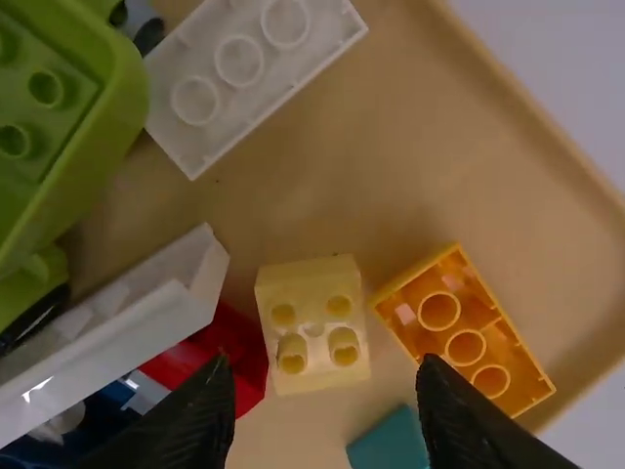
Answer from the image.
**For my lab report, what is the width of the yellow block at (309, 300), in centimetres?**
I'd put it at 3.1 centimetres.

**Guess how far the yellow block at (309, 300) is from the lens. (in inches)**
It's roughly 4.5 inches from the lens.

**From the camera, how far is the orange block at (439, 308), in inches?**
4.7 inches.

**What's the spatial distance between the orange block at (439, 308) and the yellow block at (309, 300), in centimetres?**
My estimate is 4.1 centimetres.

